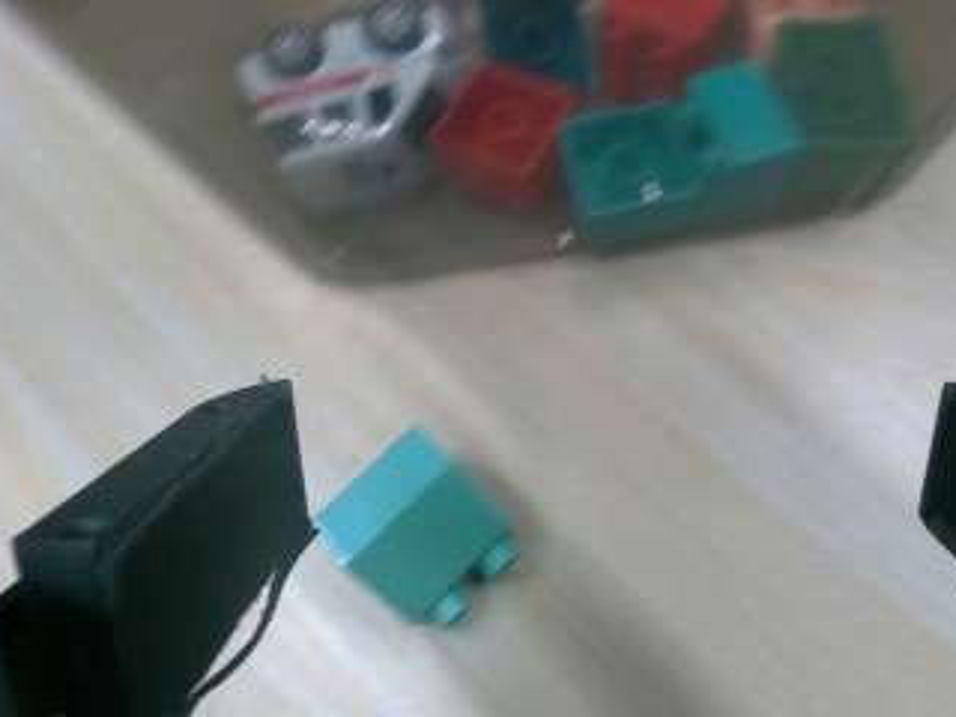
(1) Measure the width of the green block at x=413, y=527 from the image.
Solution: about 3.5 centimetres
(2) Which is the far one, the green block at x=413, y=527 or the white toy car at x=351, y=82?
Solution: the white toy car
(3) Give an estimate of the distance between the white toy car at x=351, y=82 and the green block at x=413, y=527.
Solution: about 11.6 centimetres
